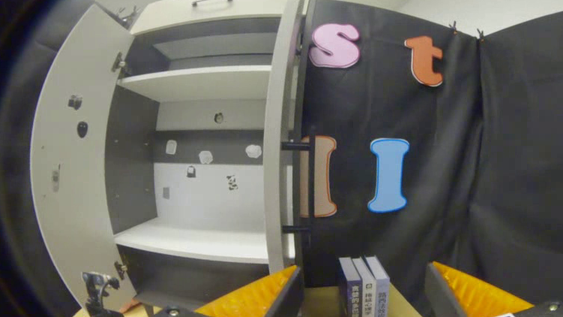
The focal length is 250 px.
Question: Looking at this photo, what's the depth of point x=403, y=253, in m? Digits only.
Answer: 0.799

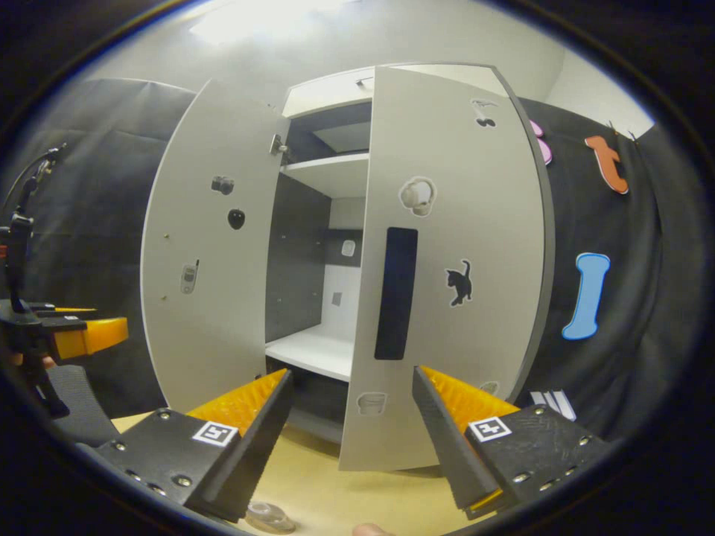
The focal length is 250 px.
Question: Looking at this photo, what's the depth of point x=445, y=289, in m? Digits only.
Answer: 0.296

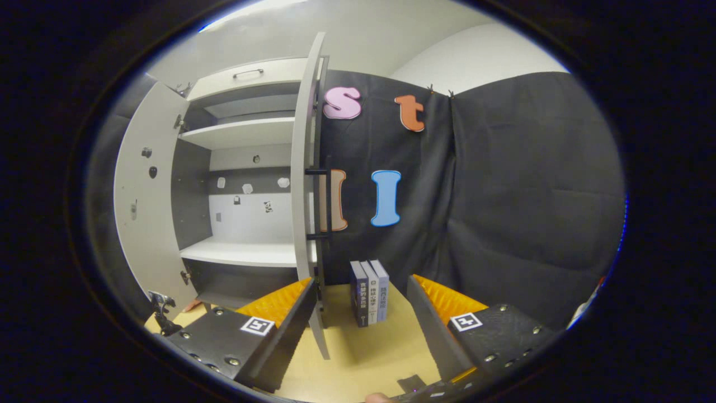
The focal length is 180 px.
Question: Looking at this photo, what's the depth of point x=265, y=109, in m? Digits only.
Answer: 0.585

